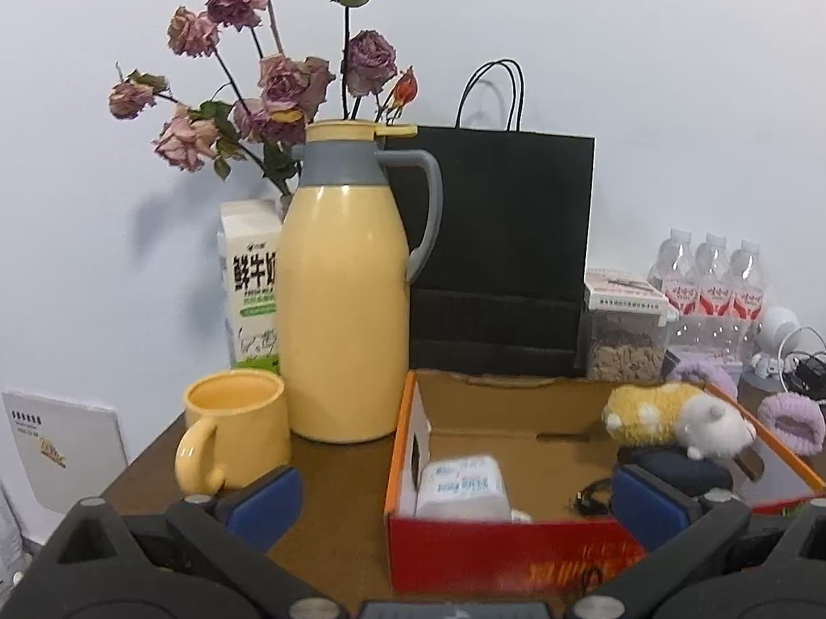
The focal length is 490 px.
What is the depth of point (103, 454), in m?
0.814
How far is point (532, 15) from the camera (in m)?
0.566
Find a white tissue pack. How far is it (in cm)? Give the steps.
Position in the image: (462, 488)
Edges: (419, 488), (505, 488)
Size in the image = 505 - 419 = 86 px
Actual size: about 6.2 cm
Distance from the camera = focal length * actual size / size in the image = 490 * 6.2 / 86 = 35.3 cm
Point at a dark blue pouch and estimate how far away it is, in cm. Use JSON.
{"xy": [676, 469], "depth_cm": 34.7}
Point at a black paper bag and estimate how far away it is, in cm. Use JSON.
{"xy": [501, 254], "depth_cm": 57.7}
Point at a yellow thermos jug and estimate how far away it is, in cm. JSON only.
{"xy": [345, 300], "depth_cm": 43.6}
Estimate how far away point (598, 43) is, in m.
0.575
